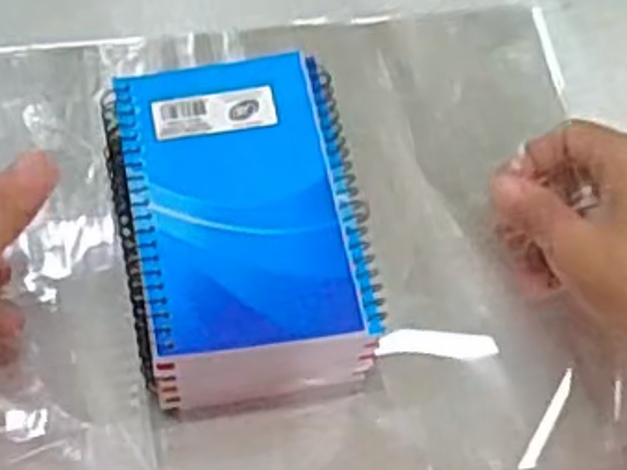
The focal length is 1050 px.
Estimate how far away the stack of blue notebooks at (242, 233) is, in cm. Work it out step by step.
Edges: (214, 62), (272, 399)
Actual size ≈ 14.5 cm
Apparent size = √((272 − 214)² + (399 − 62)²) = 342 px
Depth = focal length × actual size ÷ apparent size = 1050 × 14.5 ÷ 342 = 44.5 cm
